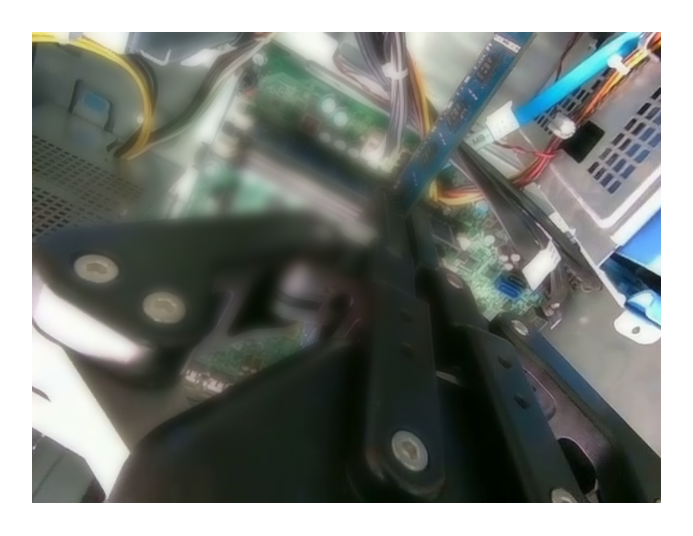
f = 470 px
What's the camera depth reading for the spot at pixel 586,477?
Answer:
It's about 9.6 centimeters away.
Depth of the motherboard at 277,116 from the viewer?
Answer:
Roughly 26.3 centimeters from the viewpoint.
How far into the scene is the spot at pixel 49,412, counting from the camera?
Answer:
Looks like 8.0 centimeters.
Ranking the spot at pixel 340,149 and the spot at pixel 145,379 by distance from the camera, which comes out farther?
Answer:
It's the spot at pixel 340,149.
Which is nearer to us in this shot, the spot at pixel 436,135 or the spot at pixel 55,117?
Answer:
I'd say the spot at pixel 436,135.
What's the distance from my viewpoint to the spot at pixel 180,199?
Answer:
That's 30.5 centimeters.
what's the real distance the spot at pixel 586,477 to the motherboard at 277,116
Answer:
About 22.9 centimeters.
